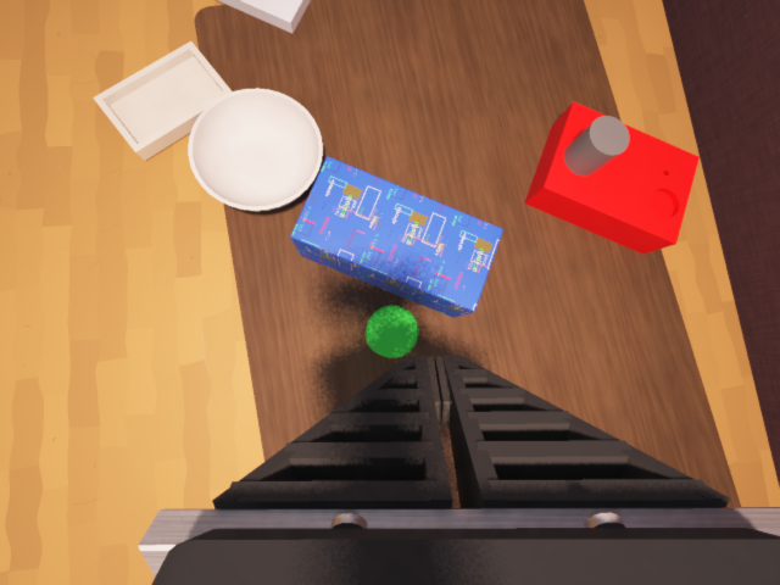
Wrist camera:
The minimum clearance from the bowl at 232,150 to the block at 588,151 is 18.1 centimeters.
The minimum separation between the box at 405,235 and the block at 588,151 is 6.3 centimeters.
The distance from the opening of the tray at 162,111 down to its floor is 0.8 centimeters.
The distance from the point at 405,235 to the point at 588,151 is 15.6 centimeters.
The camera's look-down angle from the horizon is 80 deg.
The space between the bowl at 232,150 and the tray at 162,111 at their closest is 1.6 centimeters.
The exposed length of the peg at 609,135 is 3.3 centimeters.
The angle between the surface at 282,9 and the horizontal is 0 deg.
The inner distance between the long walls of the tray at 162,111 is 4.8 centimeters.
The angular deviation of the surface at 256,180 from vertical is 90 deg.
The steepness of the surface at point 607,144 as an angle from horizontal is 0 deg.
